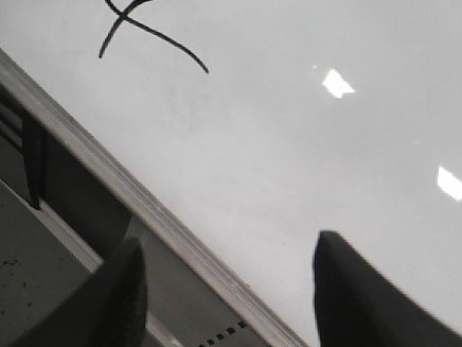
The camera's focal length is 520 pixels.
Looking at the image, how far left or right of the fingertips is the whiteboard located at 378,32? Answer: 3.4 in to the right, more or less.
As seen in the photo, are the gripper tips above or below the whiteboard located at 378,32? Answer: The gripper tips appear below the whiteboard located at 378,32 in the photo.
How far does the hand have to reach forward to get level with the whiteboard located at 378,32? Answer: It's 7.8 in.
